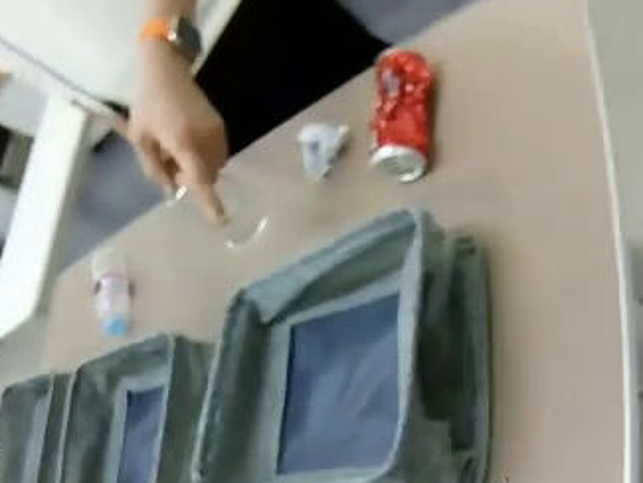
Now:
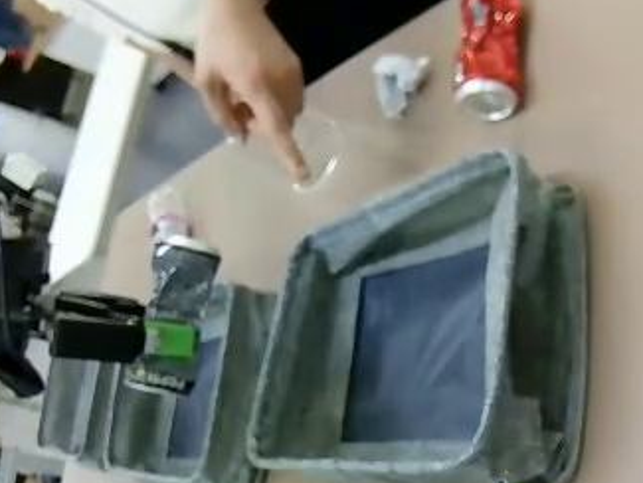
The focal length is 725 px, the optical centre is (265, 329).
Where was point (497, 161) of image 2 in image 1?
[405, 217]
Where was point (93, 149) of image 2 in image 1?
[33, 210]
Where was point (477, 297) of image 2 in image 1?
[393, 338]
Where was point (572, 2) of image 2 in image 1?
[476, 72]
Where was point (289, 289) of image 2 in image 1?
[226, 338]
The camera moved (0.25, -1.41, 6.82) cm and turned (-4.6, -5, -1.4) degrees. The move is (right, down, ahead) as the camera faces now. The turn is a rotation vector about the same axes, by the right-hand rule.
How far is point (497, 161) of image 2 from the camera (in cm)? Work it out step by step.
Match in image 1: (405, 217)
Lens distortion: too large to triangulate
Estimated depth ≈ 47.1 cm
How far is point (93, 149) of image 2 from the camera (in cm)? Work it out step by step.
Match in image 1: (33, 210)
Lens distortion: too large to triangulate
Estimated depth ≈ 246.8 cm
